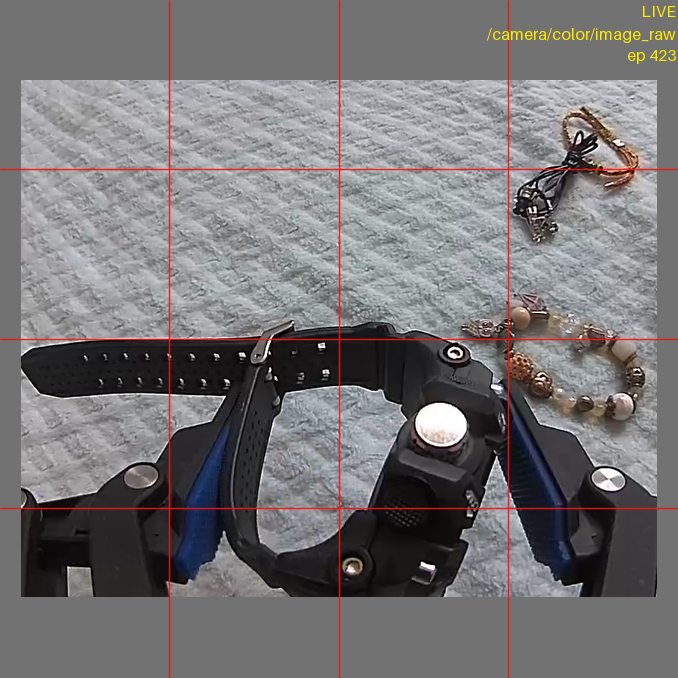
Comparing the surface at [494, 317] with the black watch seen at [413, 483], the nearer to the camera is the black watch seen at [413, 483].
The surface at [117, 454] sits 183 mm from the camera.
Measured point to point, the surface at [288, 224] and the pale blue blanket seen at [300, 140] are 64 mm apart.
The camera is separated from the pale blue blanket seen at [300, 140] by 257 mm.
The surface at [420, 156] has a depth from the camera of 247 mm.
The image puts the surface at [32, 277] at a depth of 226 mm.
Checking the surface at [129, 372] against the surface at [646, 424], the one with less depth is the surface at [129, 372].
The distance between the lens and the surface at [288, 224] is 230 mm.
